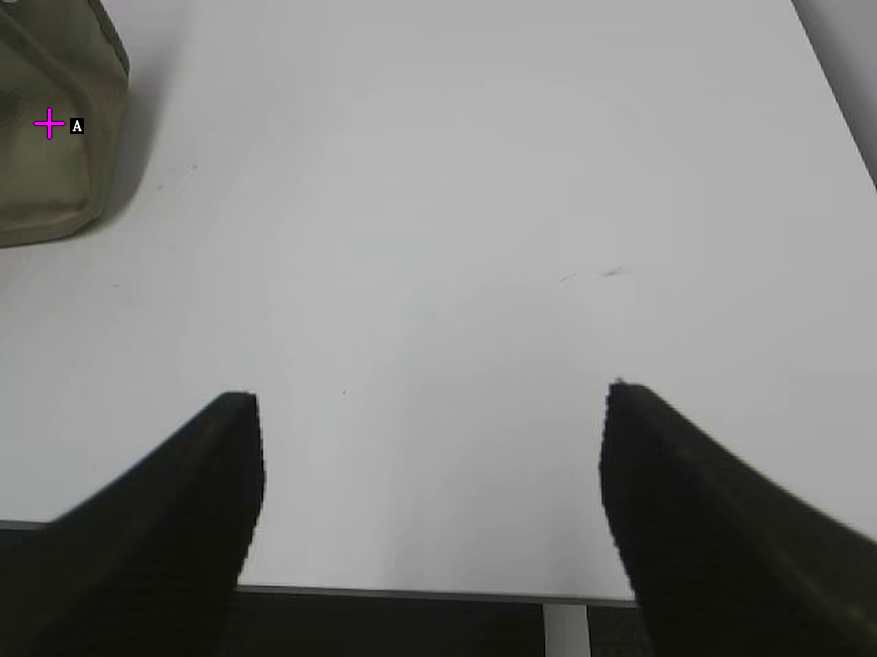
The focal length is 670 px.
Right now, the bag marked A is 343 mm from the gripper tips.
